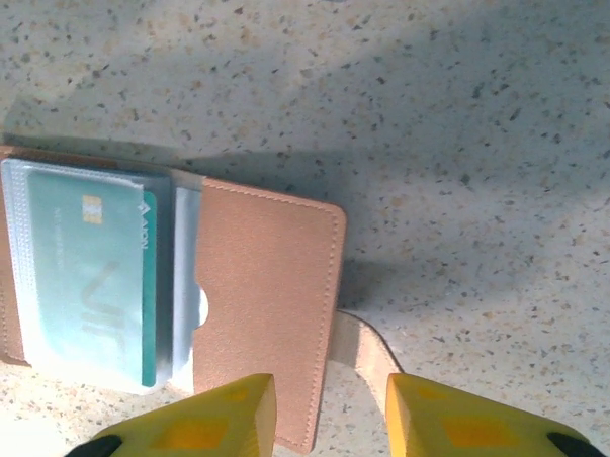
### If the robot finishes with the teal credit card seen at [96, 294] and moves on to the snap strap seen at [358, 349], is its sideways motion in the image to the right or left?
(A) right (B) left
(A)

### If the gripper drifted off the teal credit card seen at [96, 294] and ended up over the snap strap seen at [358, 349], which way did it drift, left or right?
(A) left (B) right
(B)

